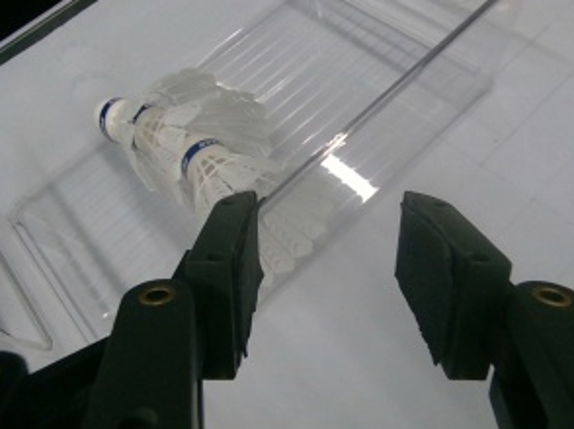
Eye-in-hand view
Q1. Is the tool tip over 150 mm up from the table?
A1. No.

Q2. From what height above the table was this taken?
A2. Around 195 mm.

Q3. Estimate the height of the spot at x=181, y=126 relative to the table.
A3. Around 56 mm.

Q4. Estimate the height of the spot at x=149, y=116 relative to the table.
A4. Around 47 mm.

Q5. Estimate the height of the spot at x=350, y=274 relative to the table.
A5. Around 0 mm.

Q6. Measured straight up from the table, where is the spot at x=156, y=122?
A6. Around 49 mm.

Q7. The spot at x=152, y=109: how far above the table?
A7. Around 49 mm.

